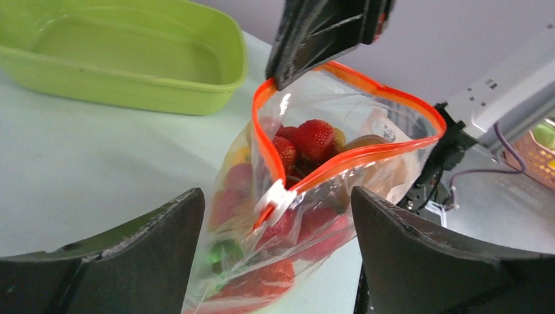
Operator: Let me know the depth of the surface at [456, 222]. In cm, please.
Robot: 51.1 cm.
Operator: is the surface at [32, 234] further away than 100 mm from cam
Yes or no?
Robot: Yes.
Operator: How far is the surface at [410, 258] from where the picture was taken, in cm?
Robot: 7.9 cm.
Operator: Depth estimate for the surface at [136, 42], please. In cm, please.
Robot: 54.4 cm.
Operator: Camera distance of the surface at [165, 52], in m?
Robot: 0.555 m.
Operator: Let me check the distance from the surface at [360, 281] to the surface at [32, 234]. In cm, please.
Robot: 37.8 cm.
